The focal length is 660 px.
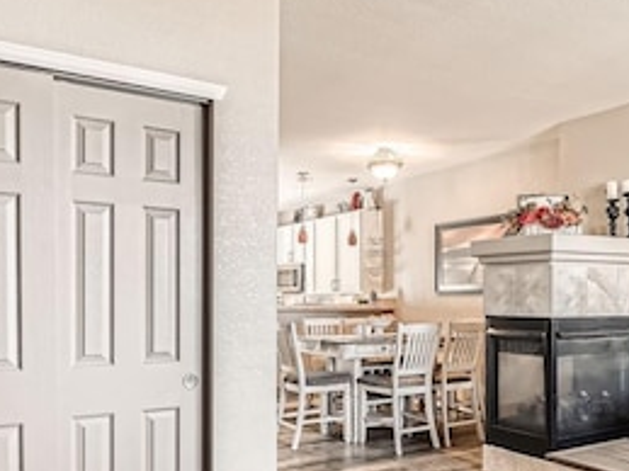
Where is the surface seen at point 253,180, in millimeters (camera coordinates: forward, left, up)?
(2763, 231, 208)

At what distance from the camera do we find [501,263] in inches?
182

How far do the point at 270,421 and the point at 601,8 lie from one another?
2.60m

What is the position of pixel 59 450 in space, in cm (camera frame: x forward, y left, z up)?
(233, 88, -76)

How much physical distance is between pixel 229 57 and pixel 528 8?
162 cm

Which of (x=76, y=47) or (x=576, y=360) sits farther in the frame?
(x=576, y=360)

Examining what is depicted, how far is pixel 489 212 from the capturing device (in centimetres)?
670

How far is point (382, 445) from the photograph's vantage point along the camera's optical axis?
540 centimetres

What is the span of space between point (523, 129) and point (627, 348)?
2.18 m

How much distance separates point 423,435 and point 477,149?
2827 mm

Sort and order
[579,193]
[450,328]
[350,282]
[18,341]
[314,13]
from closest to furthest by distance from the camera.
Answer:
1. [18,341]
2. [314,13]
3. [579,193]
4. [450,328]
5. [350,282]

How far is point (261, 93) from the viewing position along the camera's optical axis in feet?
9.28

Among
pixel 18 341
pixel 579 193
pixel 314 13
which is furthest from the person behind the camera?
pixel 579 193

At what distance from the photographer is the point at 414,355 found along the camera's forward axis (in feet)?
17.3

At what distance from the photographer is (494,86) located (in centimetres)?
463

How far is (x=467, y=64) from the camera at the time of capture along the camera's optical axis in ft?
13.8

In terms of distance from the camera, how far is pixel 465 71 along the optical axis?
14.3 ft

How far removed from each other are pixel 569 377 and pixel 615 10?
225cm

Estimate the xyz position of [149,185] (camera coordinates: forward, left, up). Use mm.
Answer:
(2584, 605, 172)

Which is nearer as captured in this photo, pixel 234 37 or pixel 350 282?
pixel 234 37

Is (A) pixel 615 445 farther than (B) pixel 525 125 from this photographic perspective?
No

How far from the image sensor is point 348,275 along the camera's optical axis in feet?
27.9

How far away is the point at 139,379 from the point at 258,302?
557 mm
